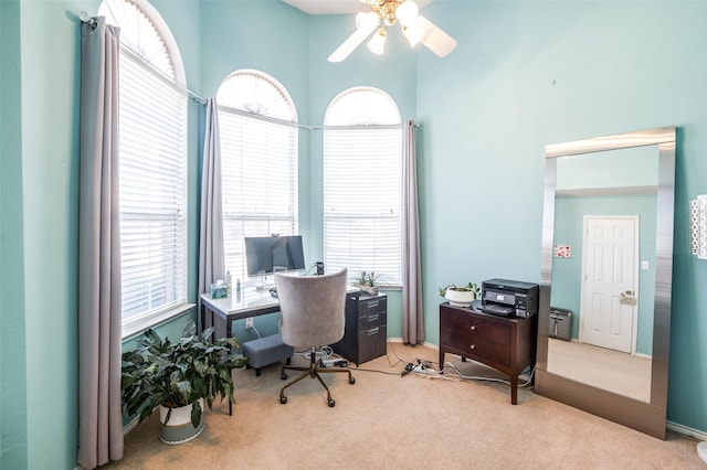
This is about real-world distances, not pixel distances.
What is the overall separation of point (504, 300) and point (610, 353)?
760 mm

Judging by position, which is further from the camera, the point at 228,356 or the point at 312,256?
the point at 312,256

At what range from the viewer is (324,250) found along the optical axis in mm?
3705

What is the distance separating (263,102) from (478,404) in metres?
3.52

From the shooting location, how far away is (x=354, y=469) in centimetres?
172

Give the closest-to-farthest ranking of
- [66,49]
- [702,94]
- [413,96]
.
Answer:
1. [66,49]
2. [702,94]
3. [413,96]

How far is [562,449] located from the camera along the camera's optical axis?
74.0 inches

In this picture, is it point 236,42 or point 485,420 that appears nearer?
point 485,420

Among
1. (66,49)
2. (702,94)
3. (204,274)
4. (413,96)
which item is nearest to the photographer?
(66,49)

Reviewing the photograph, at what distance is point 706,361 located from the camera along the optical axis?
1.93 m

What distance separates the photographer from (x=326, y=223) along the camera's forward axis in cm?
371

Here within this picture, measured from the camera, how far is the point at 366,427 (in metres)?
2.08

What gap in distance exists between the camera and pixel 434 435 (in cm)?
200

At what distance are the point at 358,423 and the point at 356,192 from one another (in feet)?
7.78

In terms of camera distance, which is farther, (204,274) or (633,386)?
(204,274)

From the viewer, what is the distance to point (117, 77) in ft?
5.83

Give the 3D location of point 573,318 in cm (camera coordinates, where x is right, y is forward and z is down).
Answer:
(169, 242, 64)

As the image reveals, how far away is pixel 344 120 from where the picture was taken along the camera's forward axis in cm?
373

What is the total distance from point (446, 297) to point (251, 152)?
2451 millimetres

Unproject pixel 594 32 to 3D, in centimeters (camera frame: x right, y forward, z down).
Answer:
(179, 233, -150)

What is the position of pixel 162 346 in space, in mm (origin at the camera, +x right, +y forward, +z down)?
(-1227, 2027, 722)

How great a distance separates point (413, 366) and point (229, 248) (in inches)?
84.1

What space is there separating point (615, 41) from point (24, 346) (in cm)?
392
